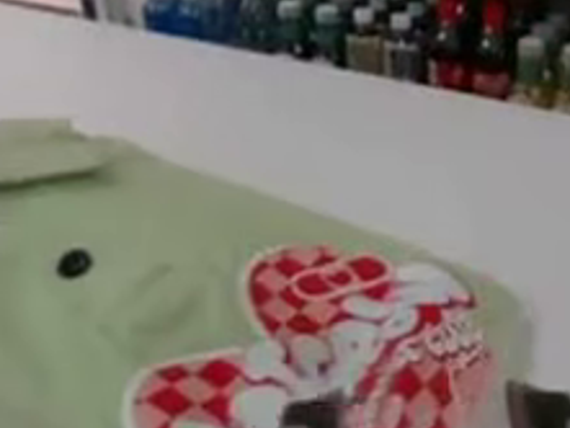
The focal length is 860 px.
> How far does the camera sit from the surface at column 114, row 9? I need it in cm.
That's 234.0 centimeters.
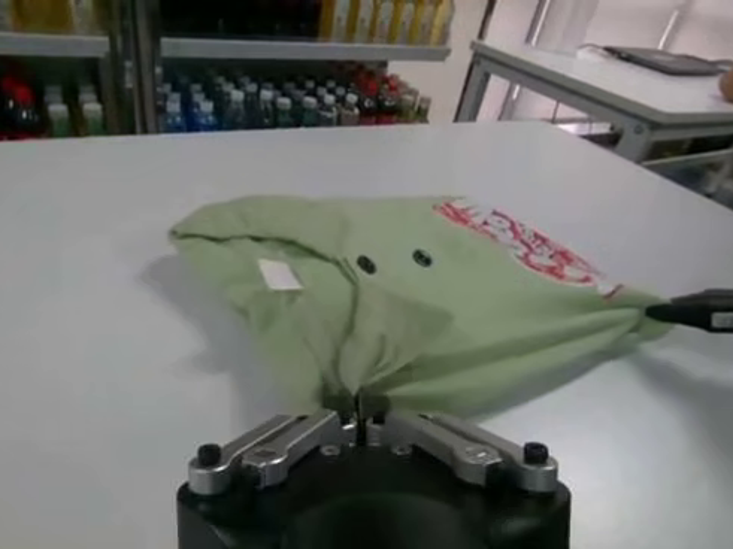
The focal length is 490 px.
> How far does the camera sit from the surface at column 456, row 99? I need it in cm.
That's 231.1 centimeters.
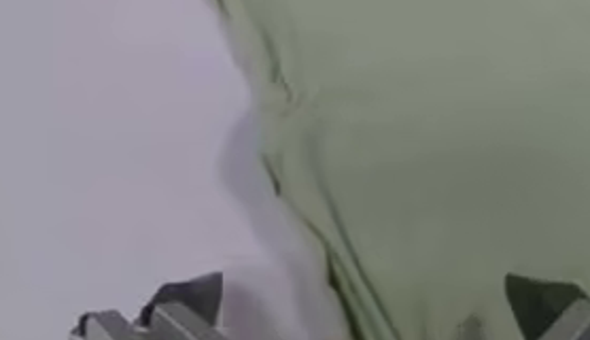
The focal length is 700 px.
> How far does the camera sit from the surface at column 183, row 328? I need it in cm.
That's 19.0 centimeters.
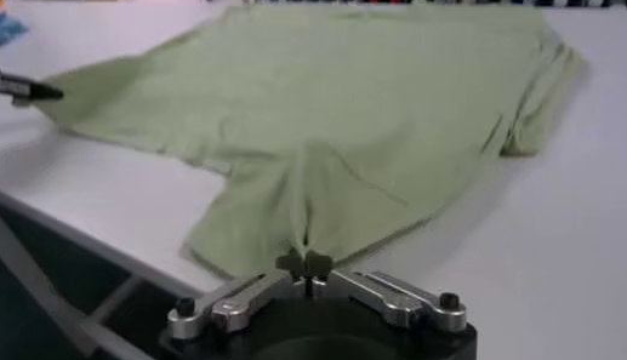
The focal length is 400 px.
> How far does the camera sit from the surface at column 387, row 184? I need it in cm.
That's 32.7 centimeters.
